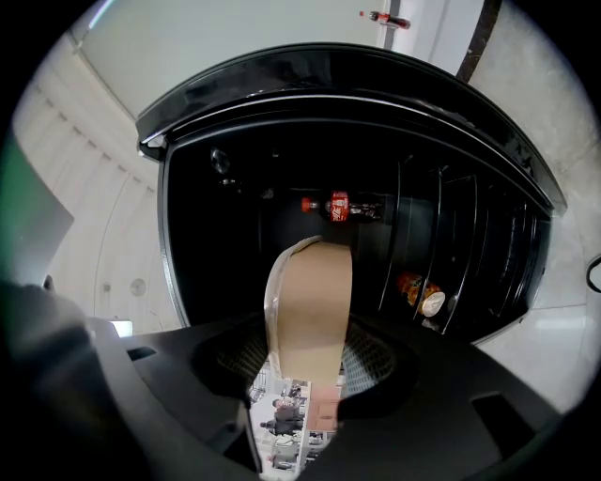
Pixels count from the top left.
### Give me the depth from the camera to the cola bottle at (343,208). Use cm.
Close to 26.5 cm.

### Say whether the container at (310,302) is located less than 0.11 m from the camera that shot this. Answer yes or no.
yes

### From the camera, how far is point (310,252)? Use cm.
Somewhere near 9.8 cm.

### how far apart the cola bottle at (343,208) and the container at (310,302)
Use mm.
I get 224 mm.

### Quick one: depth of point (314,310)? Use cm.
About 7.8 cm.

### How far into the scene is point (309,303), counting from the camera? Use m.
Its depth is about 0.079 m.

